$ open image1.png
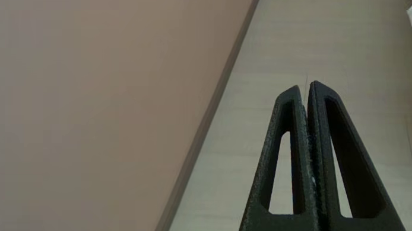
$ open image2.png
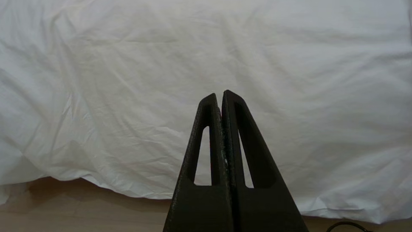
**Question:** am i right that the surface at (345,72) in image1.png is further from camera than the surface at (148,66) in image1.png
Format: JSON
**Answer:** {"estimate": true}

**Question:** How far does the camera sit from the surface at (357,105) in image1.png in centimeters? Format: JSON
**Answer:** {"estimate_cm": 110.3}

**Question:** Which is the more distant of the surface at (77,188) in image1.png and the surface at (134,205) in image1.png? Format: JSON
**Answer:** {"estimate": "surface at (134,205) in image1.png"}

